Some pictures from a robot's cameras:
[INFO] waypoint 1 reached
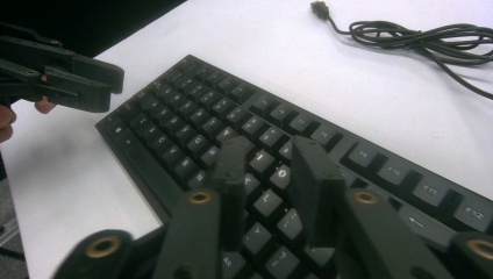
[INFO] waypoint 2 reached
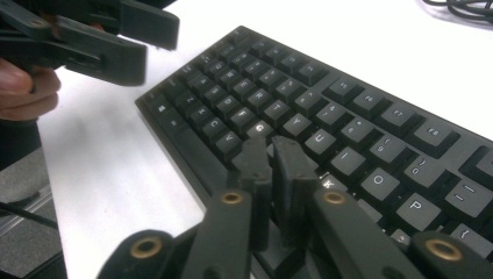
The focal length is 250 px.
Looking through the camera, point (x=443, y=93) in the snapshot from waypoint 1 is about 0.190 m away.
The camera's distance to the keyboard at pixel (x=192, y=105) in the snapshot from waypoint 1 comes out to 0.228 m.
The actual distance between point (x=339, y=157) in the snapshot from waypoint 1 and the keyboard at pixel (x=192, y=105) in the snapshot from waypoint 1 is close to 0.134 m.
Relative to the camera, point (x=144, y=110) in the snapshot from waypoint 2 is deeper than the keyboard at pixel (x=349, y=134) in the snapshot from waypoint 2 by 0.073 m.
